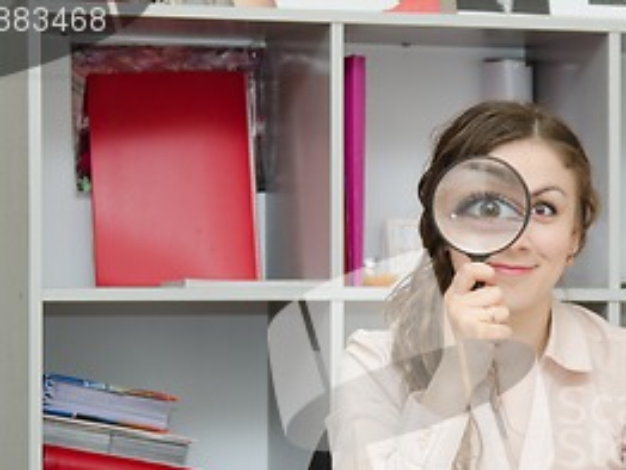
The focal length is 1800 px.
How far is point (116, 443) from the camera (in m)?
3.154
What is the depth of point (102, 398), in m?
3.160
